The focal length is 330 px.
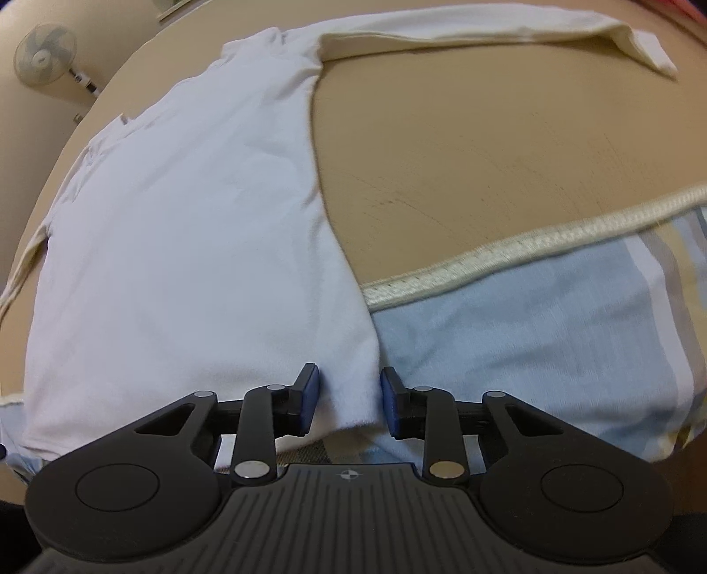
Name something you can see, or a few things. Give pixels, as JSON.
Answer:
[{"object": "standing fan", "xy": [44, 55]}]

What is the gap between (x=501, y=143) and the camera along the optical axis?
189 millimetres

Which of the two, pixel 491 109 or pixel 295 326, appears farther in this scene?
pixel 491 109

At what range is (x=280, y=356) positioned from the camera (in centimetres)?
14.7

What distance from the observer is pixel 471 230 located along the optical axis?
174 millimetres

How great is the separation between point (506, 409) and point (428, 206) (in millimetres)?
133

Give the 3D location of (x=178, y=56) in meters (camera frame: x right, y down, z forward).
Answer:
(-0.420, -0.577, 0.545)

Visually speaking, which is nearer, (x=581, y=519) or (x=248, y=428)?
(x=581, y=519)

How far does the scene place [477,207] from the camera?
0.18 meters

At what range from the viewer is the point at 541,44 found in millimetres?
220

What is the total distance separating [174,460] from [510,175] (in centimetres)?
21.3

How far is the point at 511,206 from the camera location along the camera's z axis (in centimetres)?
17.2

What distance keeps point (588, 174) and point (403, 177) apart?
0.13 meters

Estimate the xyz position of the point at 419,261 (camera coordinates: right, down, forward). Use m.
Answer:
(0.034, -0.020, 0.175)

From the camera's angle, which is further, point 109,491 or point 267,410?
point 267,410

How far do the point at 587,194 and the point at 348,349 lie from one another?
172mm

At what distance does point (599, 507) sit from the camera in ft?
0.13

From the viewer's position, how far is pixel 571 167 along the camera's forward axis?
170 millimetres
